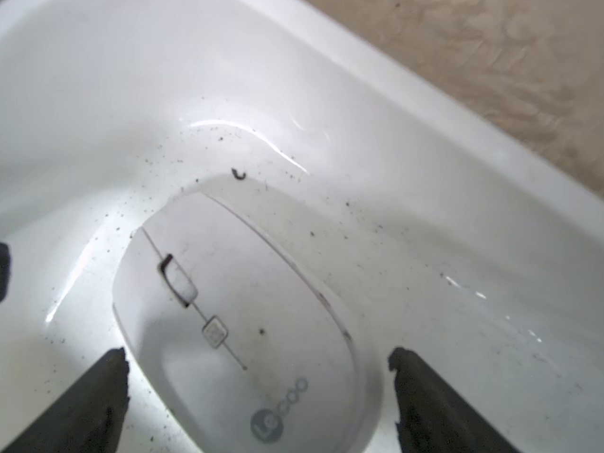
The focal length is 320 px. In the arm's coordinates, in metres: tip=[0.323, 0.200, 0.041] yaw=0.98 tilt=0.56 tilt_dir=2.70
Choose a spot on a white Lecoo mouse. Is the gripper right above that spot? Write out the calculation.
White Lecoo mouse: at (243, 326)
Spot straight below the gripper: (261, 371)
Offset right in the picture ≈ -0.005 m
Offset up in the picture ≈ 0.012 m
Picture right, in the arm's axes = (cos(yaw), sin(yaw)) = (cos(0.98), sin(0.98)) = (0.557, 0.830)
Picture up, in the arm's axes = (-sin(yaw), cos(yaw)) = (-0.830, 0.557)
Move = offset right × picture right + offset up × picture up = -0.005 × (0.557, 0.830) + 0.012 × (-0.830, 0.557) = (-0.013, 0.003) m
Target = tip + move = (0.323, 0.200) + (-0.013, 0.003) = (0.310, 0.203) m
Length of the move = √((-0.013)² + 0.003²) = 0.013 m
Lined up (within 0.02 m)? 0.013 < 0.02, so yes
